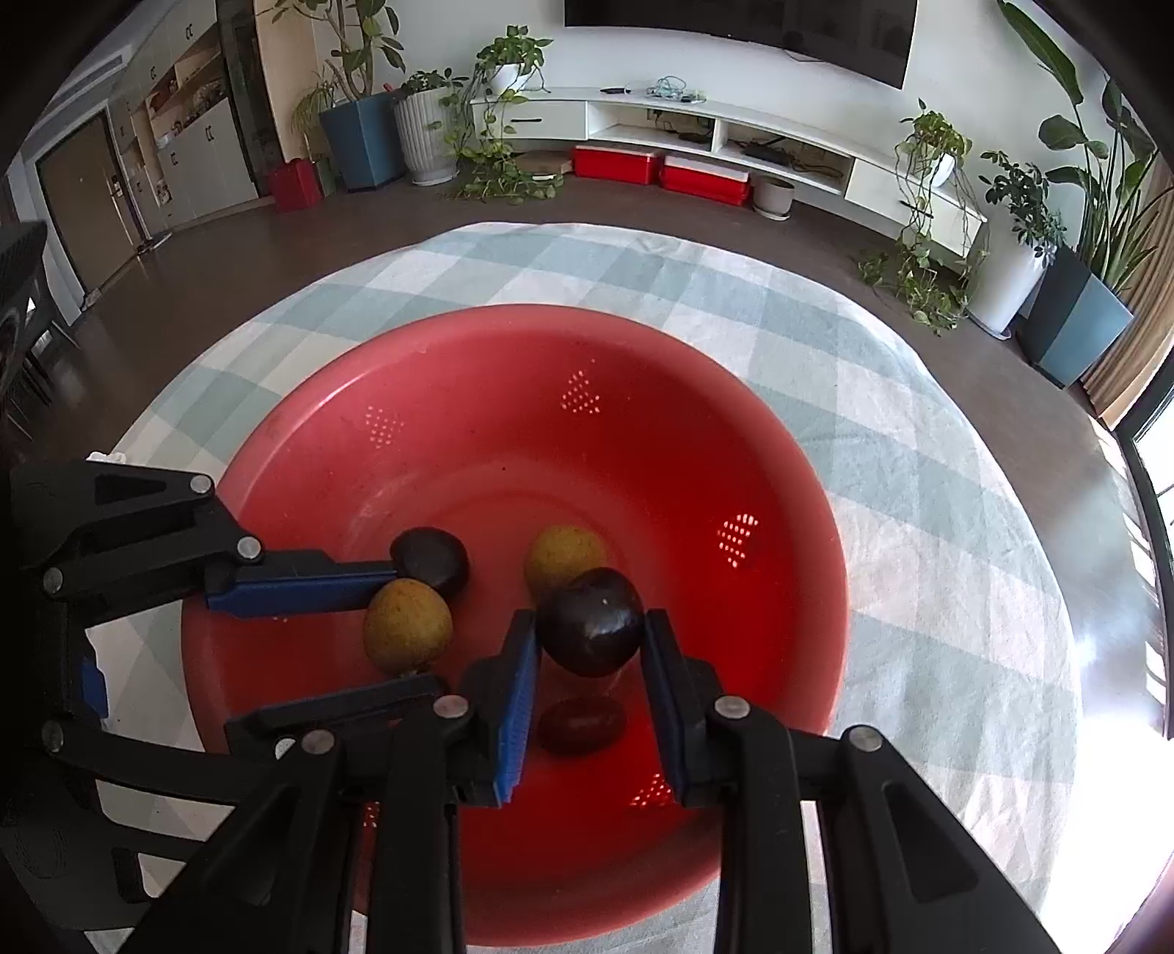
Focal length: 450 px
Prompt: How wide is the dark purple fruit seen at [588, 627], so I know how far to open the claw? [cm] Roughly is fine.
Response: About 3 centimetres

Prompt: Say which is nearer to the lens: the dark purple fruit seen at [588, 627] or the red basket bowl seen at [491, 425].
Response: The dark purple fruit

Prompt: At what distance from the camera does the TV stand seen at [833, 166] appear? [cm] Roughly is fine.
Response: About 117 centimetres

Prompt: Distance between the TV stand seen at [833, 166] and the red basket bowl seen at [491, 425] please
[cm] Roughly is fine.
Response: About 191 centimetres

